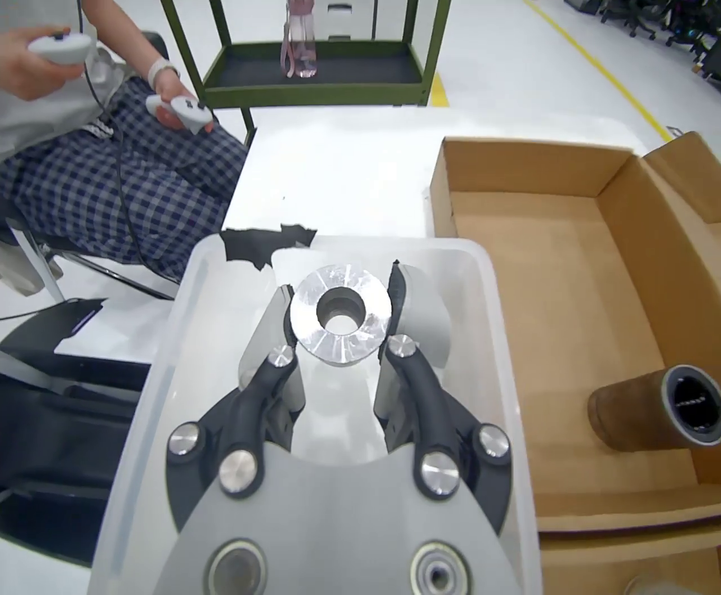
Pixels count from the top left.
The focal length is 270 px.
> How far does the camera sit from the spot at pixel [382, 181]? A rough figure will do.
0.35 m
> Of the spot at pixel [275, 36] and the spot at pixel [150, 534], which is a longer way from the camera?
the spot at pixel [275, 36]
> So how far away from us is the spot at pixel [466, 31] in this picture? A rough figure will do.
2.09 m
